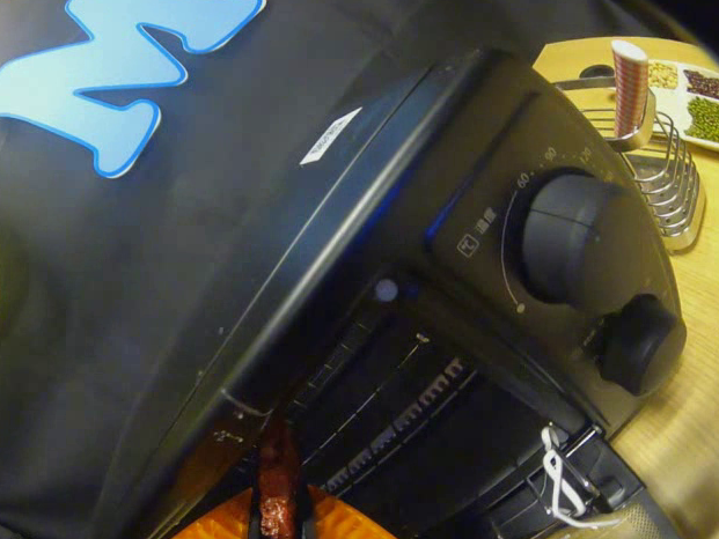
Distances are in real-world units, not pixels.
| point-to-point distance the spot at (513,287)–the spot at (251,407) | 7.2 cm |
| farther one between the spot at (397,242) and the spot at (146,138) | the spot at (146,138) |
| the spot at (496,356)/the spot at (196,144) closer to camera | the spot at (496,356) |
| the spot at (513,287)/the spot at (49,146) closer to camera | the spot at (513,287) |
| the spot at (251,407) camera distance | 7.5 cm |
